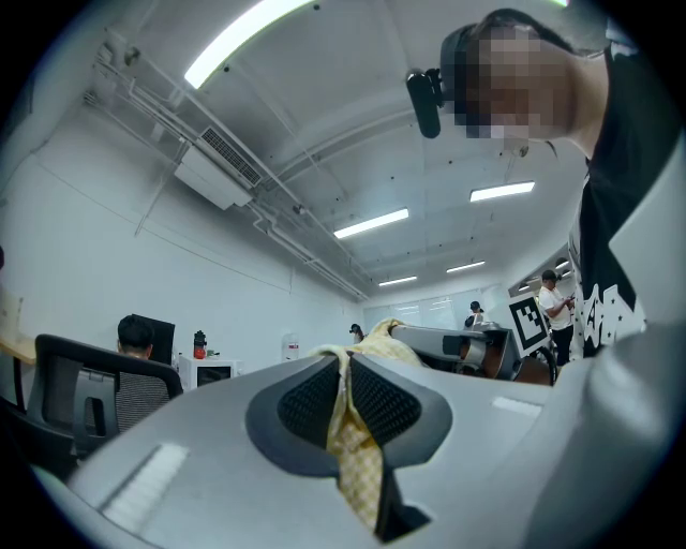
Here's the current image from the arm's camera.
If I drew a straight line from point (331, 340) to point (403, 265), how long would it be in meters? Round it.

3.4

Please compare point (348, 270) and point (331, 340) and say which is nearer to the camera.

point (331, 340)

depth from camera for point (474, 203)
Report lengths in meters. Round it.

2.9

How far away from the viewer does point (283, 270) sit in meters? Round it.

3.1

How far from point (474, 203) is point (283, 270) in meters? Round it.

4.4

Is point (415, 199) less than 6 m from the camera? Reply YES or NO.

YES

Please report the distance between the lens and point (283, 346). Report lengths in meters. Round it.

2.7

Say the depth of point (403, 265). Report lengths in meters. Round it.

5.4

